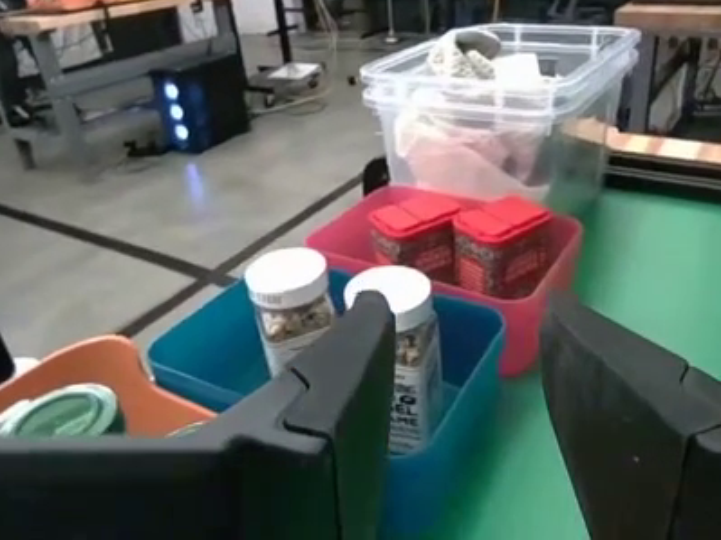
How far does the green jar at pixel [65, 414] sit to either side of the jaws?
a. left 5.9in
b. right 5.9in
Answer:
a
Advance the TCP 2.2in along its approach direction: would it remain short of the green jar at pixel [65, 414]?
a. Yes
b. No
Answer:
a
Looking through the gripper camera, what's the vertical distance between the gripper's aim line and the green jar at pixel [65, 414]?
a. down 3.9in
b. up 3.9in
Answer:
a
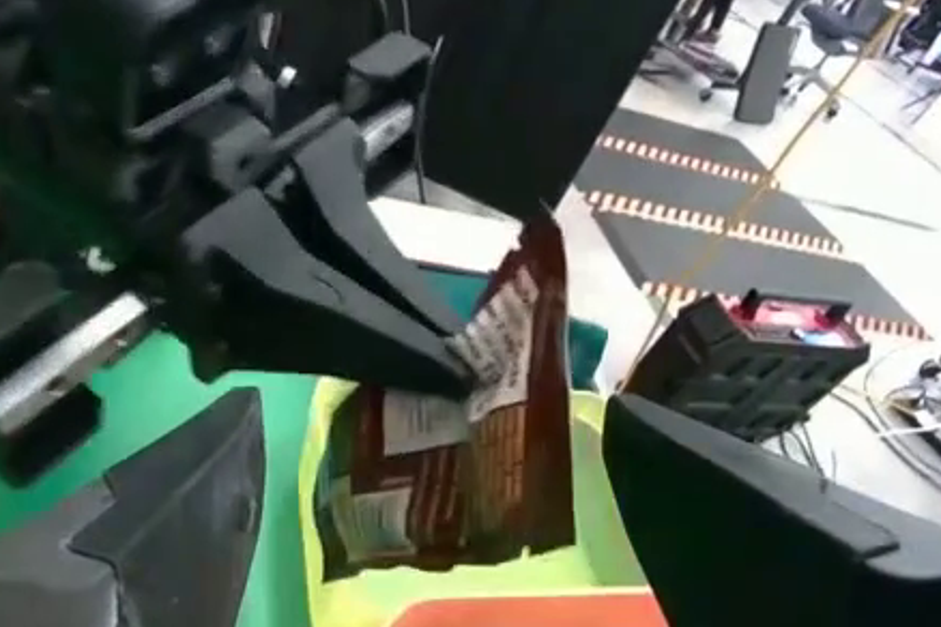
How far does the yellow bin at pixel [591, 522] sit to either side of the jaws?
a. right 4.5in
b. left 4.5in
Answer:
a
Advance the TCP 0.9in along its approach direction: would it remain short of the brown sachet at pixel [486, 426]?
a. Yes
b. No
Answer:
a
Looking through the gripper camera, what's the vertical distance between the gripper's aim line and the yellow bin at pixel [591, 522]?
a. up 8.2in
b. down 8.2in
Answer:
b
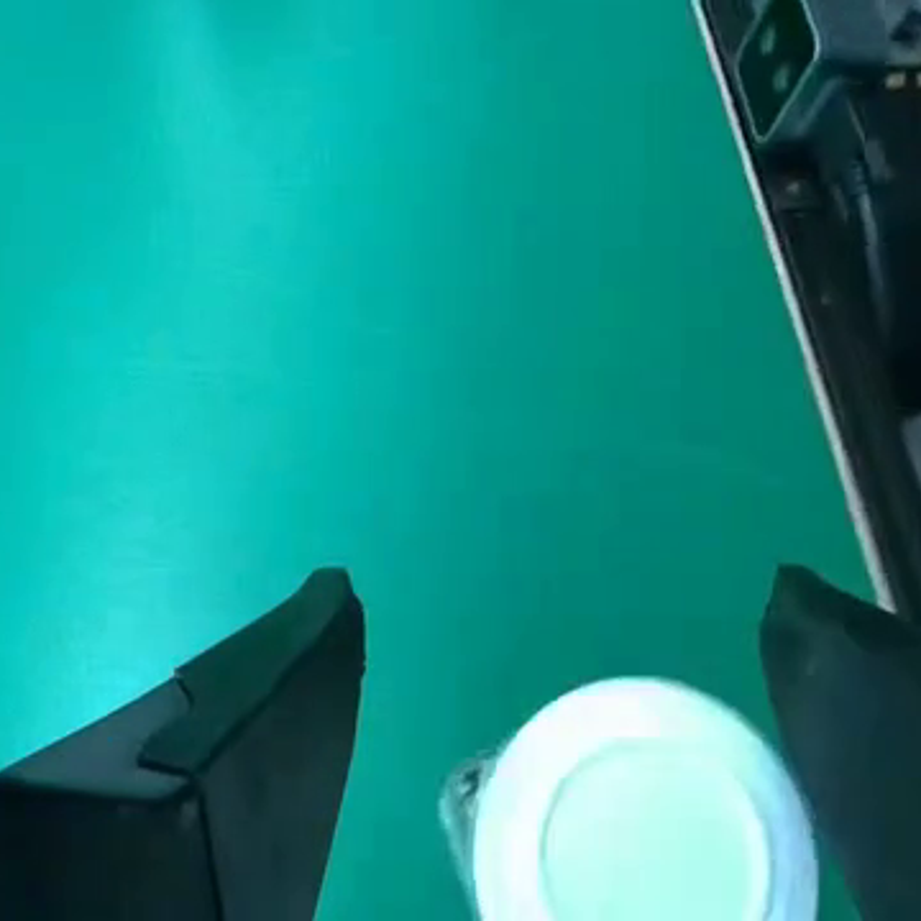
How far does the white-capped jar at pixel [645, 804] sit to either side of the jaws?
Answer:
Right 0.4in
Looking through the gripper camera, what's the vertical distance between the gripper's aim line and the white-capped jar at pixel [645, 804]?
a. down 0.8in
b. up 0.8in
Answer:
a
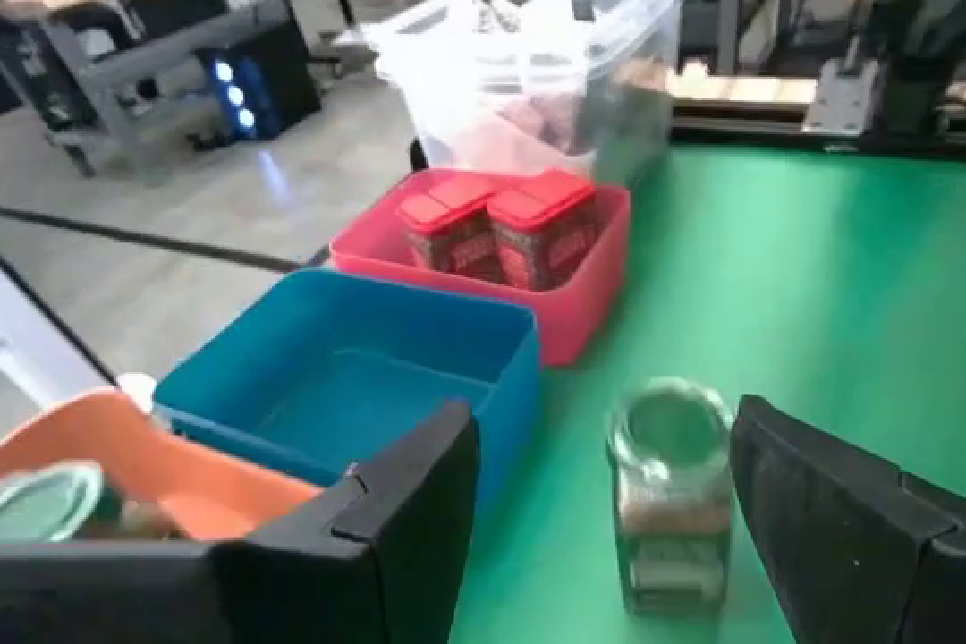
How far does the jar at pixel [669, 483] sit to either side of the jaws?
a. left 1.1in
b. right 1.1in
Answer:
b
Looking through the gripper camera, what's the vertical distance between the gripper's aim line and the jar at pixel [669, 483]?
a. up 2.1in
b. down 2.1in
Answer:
b
